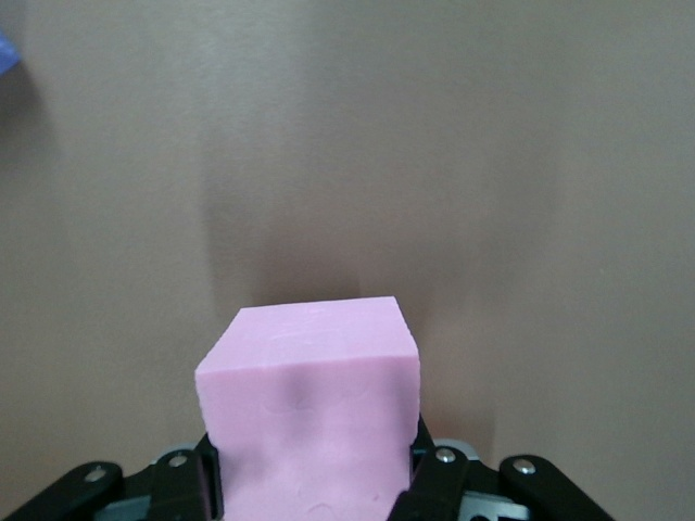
the spot at pixel (443,493) camera depth: 93 mm.
the spot at pixel (241,502) z-depth: 119 mm.
measured depth of the spot at pixel (452,106): 168 mm.
measured depth of the spot at pixel (487,295): 183 mm.
the spot at pixel (297,52) z-depth: 162 mm.
camera depth of the spot at pixel (234,346): 125 mm.
the spot at pixel (457,276) observed depth: 181 mm.
